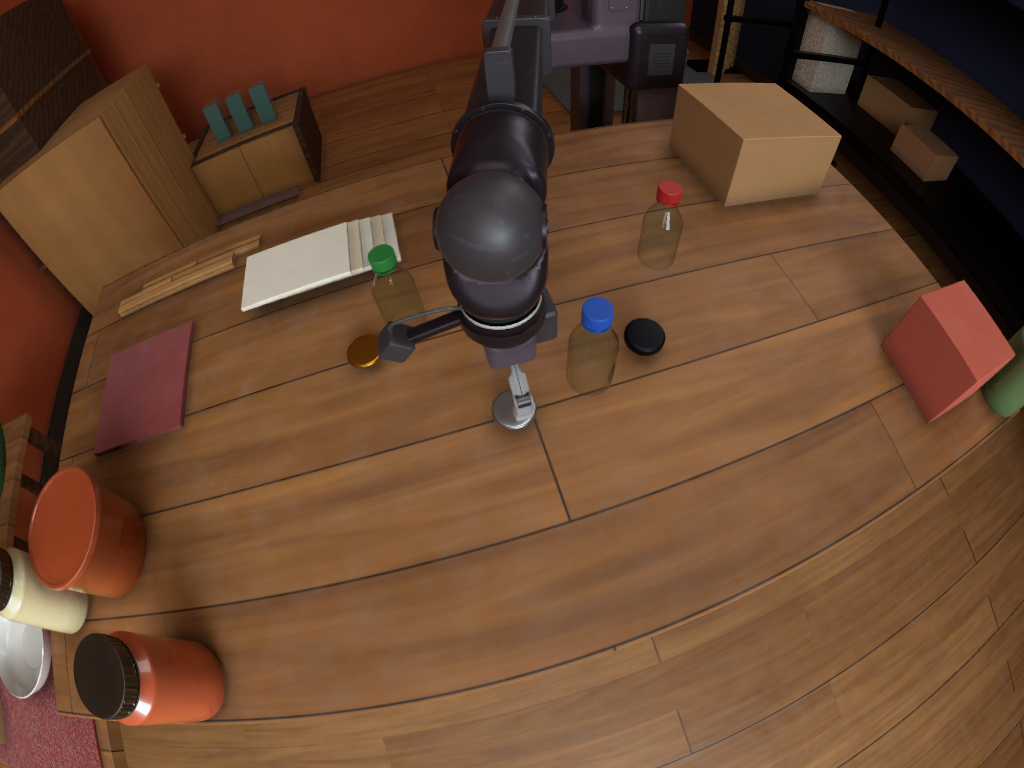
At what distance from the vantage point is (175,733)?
3.119 ft

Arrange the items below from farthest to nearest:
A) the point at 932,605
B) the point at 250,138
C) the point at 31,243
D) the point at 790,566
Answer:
the point at 250,138, the point at 31,243, the point at 932,605, the point at 790,566

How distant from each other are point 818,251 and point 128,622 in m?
1.173

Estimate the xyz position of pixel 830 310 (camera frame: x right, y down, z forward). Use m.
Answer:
(0.479, -0.110, 0.606)

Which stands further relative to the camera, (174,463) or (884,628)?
(884,628)

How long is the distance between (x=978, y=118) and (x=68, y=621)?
100.29 inches

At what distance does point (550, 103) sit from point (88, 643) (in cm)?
290.3

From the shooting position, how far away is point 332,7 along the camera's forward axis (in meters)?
2.300

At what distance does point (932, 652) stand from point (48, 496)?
2.111 meters

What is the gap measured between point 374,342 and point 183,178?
201.2 centimetres

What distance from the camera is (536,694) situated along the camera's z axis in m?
1.043

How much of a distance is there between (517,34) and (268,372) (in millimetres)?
537

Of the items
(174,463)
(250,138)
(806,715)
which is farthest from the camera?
(250,138)

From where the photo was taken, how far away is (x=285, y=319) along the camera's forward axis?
0.660 m

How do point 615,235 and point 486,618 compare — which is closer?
point 486,618

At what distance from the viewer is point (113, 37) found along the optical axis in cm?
177.0

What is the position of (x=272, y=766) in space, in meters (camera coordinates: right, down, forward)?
(-0.675, 1.079, 0.930)

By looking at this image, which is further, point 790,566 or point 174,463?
point 174,463

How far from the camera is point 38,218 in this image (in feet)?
4.016

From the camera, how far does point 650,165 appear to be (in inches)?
31.18

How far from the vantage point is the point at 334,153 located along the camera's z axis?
7.623 ft

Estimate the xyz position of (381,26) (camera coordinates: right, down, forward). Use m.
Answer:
(-0.881, -2.413, 2.531)

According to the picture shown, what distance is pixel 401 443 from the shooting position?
54.8 cm
